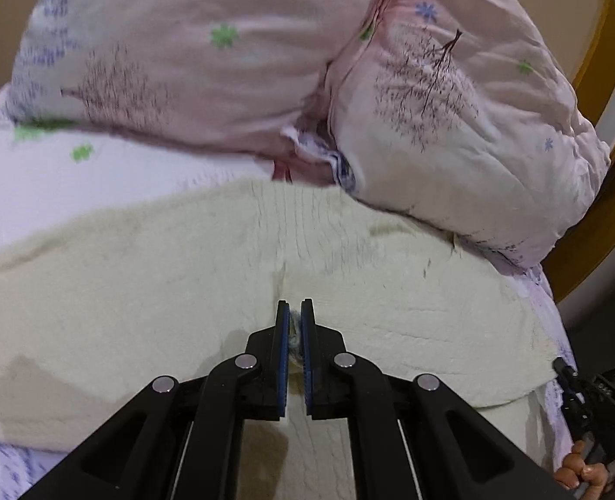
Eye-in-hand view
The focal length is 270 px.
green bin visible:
No.
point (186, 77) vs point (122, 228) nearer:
Point (122, 228).
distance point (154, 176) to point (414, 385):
23.0 centimetres.
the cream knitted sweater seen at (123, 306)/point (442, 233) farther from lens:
Point (442, 233).
